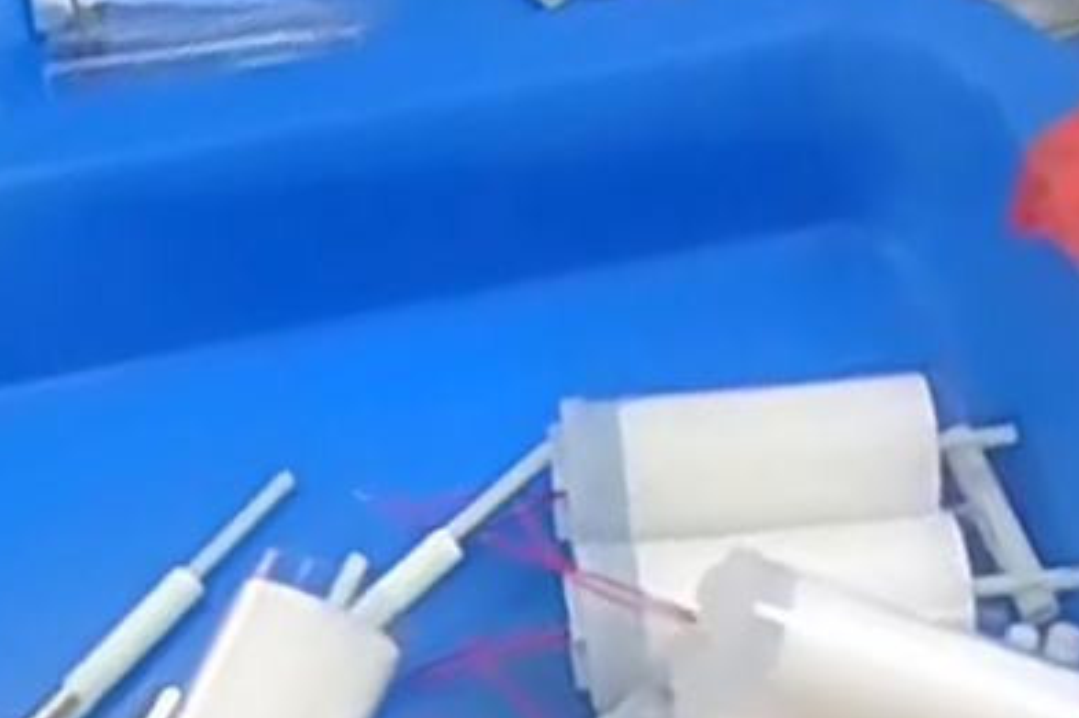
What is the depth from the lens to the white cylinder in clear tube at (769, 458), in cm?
26.2
